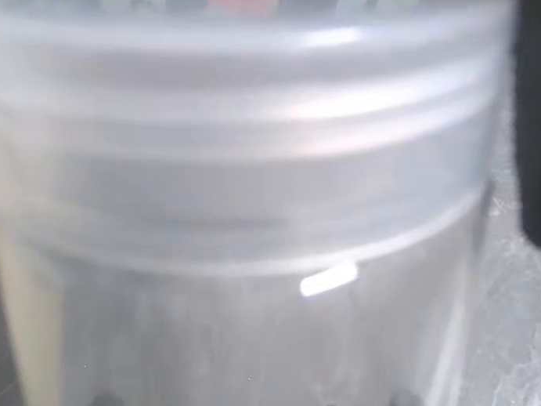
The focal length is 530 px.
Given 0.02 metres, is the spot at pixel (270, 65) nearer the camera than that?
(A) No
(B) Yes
(A) No
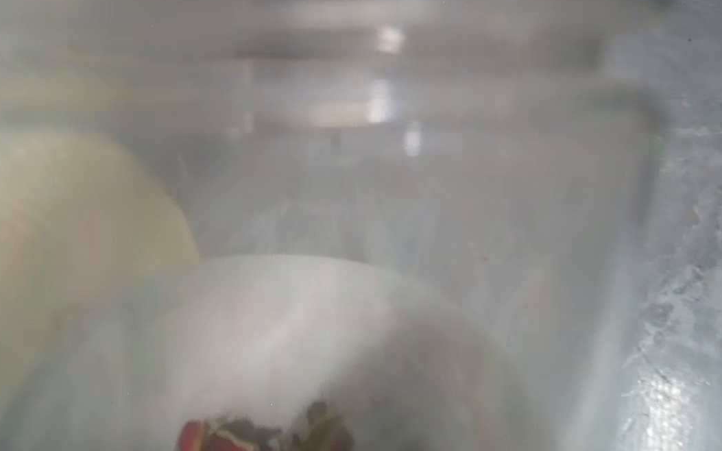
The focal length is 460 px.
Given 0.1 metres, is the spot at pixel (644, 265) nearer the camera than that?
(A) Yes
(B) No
(B) No
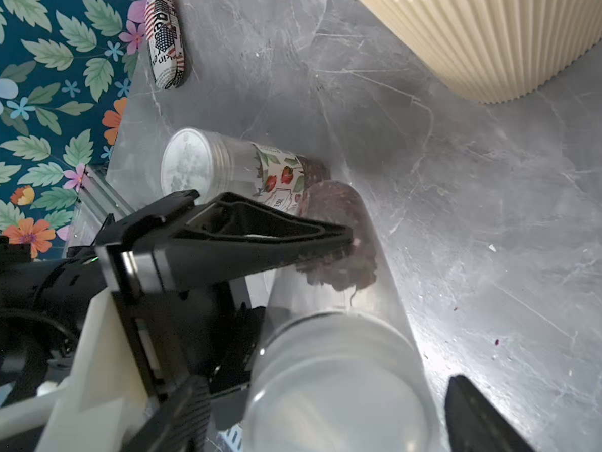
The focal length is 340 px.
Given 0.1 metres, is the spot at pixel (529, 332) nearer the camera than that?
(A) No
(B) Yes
(A) No
